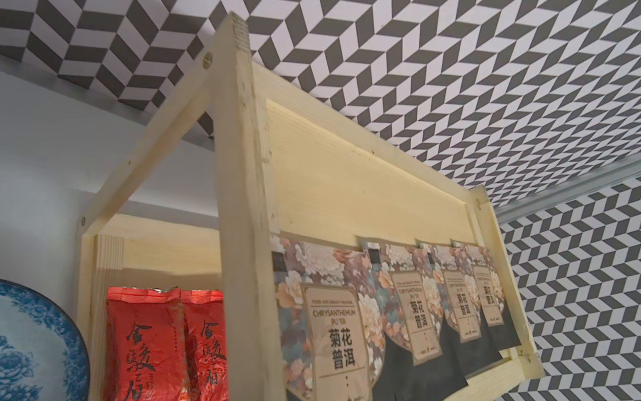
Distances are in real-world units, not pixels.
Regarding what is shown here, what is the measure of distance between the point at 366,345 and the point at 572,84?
1.563ft

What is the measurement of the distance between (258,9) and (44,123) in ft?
0.691

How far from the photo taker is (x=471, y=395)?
8.82 inches

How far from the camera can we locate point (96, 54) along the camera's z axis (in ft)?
1.052

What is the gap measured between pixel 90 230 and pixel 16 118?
0.357ft

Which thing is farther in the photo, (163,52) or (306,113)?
(163,52)

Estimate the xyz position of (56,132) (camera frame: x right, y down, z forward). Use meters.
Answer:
(-0.235, -0.055, 0.309)

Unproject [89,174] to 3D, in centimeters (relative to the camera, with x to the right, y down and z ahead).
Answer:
(-21.1, -2.0, 31.4)

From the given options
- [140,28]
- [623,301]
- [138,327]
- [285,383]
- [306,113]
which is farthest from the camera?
[623,301]

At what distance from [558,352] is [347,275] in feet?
2.485

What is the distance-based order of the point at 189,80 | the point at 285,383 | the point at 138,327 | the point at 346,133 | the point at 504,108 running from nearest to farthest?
the point at 285,383 → the point at 189,80 → the point at 346,133 → the point at 138,327 → the point at 504,108

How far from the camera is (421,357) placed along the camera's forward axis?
0.193 metres

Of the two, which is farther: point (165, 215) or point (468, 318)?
point (165, 215)

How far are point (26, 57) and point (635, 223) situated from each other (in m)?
0.950

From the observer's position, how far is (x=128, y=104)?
0.373m

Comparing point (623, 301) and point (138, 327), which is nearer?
point (138, 327)

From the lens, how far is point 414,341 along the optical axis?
0.194m

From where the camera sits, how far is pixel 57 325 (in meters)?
0.211

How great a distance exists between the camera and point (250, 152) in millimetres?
142

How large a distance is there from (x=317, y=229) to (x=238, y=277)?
5.9cm

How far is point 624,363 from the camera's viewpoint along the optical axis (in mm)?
625

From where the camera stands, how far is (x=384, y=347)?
0.173m

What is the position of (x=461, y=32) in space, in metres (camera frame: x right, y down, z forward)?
(0.147, -0.161, 0.366)
